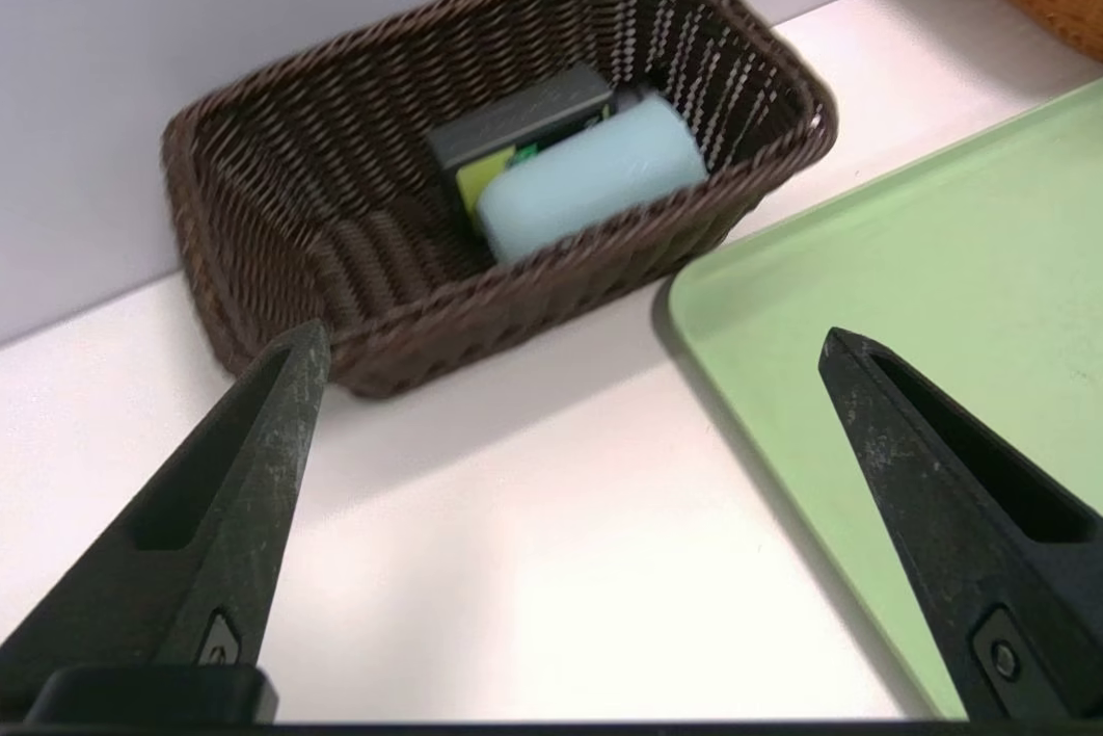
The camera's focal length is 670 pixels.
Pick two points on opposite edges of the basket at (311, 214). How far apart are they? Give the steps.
True size ~ 29.5 cm
Opposite edges: (190, 287), (782, 45)
Apparent size = sqrt((782 - 190)**2 + (287 - 45)**2) = 640 px
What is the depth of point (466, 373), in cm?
37.3
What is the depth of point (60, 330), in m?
0.44
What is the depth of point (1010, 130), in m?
0.39
